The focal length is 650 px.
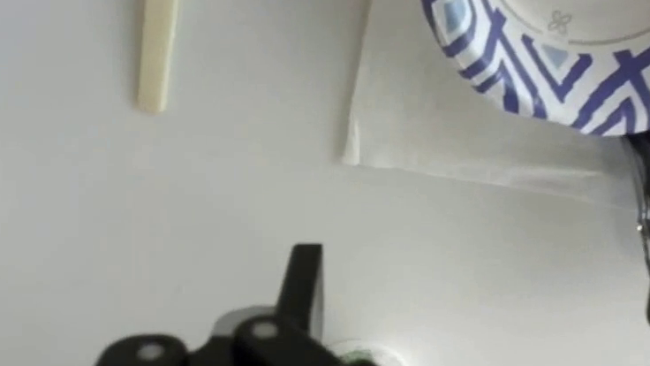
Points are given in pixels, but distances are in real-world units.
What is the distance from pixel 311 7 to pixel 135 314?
0.612ft

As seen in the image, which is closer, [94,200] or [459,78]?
[459,78]

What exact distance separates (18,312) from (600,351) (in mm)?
310

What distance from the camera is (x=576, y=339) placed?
337 mm

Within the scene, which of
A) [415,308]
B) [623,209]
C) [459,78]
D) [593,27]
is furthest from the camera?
[415,308]

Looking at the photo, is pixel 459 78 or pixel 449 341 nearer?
pixel 459 78

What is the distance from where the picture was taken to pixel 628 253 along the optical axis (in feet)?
1.02

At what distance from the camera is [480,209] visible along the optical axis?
305 mm

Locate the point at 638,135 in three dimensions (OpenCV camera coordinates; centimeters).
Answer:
(12.6, -1.9, 25.5)

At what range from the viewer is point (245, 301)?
339mm

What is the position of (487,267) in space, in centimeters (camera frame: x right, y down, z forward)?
(8.2, 4.3, 32.0)

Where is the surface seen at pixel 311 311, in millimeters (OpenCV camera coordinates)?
(-3, 26, 129)

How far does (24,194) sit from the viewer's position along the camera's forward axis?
0.31m

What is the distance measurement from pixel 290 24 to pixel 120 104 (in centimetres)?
8.4

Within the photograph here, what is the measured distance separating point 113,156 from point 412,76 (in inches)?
5.49

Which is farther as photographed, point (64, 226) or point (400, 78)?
point (64, 226)

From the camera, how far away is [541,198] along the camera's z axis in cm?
30.1

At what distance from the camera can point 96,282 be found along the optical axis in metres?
0.34

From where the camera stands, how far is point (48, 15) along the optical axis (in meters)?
0.27

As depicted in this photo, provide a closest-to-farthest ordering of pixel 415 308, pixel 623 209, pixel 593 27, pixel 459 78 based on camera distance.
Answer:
pixel 593 27, pixel 459 78, pixel 623 209, pixel 415 308

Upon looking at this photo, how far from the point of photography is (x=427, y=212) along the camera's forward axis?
0.31 metres

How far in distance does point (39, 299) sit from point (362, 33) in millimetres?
216

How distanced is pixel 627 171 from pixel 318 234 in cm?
14.8
